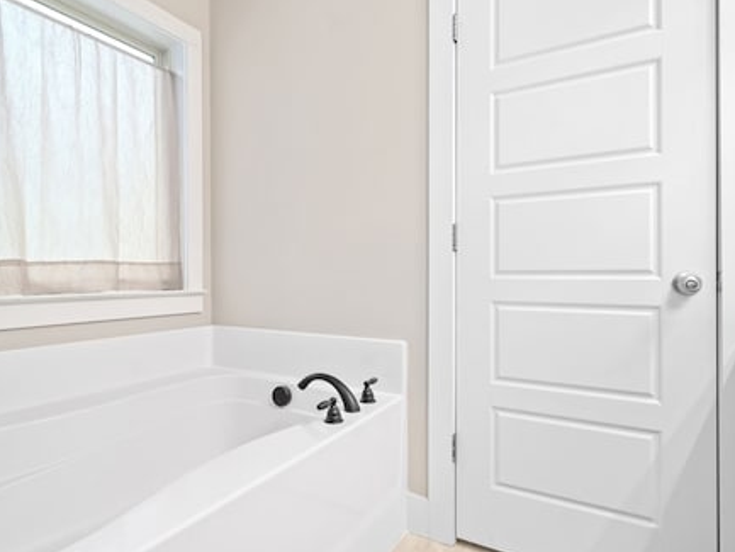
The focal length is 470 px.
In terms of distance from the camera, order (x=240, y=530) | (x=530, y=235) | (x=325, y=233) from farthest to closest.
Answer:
(x=325, y=233) > (x=530, y=235) > (x=240, y=530)

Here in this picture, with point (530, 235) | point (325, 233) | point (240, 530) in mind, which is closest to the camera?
point (240, 530)

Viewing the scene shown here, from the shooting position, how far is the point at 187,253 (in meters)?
2.18

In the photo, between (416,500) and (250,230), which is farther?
(250,230)

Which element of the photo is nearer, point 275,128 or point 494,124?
point 494,124

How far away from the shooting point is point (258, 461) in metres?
1.11

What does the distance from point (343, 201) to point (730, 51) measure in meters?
1.25

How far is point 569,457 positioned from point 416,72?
4.78 feet

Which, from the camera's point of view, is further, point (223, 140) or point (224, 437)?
point (223, 140)

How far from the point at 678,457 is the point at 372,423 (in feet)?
2.93

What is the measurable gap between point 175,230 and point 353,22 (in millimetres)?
1203

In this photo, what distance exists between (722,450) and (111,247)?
2.18m

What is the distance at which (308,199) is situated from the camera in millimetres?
2027

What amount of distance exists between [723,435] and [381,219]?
1.24m

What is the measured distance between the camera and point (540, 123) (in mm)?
1633

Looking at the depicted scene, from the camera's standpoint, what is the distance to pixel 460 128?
1750 millimetres

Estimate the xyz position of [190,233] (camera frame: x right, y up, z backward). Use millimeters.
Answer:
(-857, 204, -2185)

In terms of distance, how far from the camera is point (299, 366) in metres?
2.00

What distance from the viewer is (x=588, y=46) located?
1579 mm

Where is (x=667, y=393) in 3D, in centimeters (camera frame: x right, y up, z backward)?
(87, -35, -146)

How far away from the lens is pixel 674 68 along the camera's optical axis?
1477 millimetres

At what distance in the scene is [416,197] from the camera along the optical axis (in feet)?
5.95

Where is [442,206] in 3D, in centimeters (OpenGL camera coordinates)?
(26, 25, -176)
